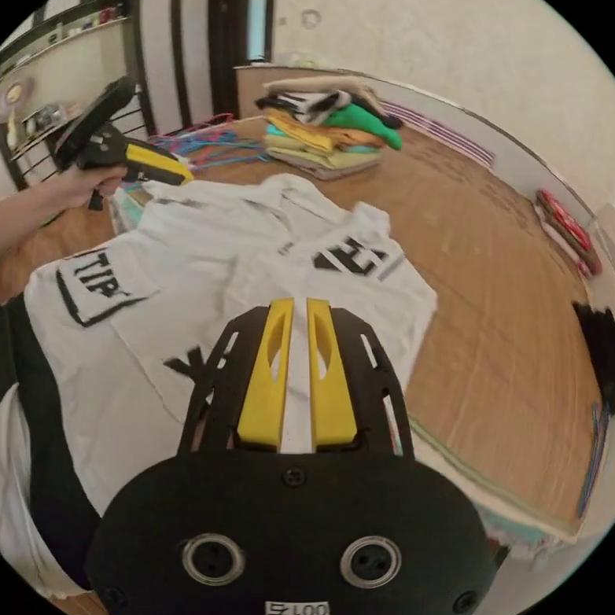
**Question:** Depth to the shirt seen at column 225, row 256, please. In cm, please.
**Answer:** 33 centimetres.

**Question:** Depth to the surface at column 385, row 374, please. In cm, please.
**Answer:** 8 centimetres.

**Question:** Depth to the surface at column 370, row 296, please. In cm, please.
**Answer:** 34 centimetres.

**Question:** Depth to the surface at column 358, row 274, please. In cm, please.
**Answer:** 36 centimetres.

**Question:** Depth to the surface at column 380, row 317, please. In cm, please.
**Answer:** 33 centimetres.

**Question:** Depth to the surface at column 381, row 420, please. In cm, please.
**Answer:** 6 centimetres.

